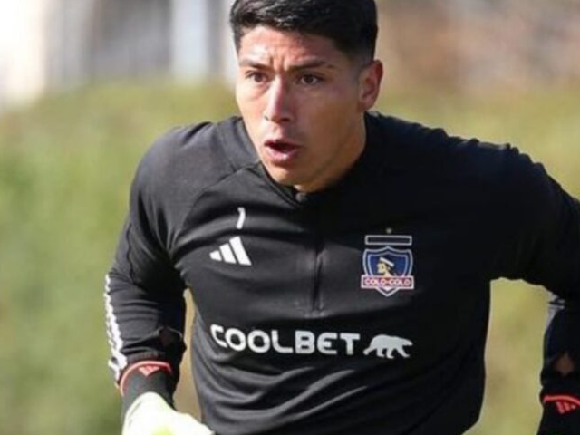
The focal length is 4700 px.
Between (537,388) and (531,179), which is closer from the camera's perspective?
(531,179)

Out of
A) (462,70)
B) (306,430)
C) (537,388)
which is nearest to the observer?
(306,430)

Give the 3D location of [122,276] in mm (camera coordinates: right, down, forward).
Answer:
(-460, 163, 12946)

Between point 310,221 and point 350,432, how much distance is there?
0.57 meters

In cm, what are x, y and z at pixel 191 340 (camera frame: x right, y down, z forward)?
(-27, 34, 1285)

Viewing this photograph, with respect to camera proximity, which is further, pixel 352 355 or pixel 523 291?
pixel 523 291

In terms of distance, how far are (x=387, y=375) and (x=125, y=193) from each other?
2693cm

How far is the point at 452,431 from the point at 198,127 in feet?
3.83

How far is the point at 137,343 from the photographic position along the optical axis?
41.9 ft

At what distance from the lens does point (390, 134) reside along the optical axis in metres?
12.0

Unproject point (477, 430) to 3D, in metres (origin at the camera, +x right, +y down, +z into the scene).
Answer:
(1.44, 1.64, 36.12)

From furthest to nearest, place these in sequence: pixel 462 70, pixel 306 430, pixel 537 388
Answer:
pixel 462 70 > pixel 537 388 > pixel 306 430

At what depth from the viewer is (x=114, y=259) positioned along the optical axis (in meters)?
13.1

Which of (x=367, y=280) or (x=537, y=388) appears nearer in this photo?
(x=367, y=280)

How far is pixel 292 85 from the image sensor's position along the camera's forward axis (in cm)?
1149

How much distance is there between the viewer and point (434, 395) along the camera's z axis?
11826 millimetres

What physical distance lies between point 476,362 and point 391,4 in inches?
1471

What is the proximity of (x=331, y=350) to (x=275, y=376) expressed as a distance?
6.4 inches

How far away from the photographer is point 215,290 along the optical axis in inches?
477

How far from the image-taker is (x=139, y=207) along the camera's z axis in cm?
1247

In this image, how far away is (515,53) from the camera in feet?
159

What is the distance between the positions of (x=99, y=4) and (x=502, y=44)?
6508mm

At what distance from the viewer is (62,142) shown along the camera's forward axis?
1573 inches
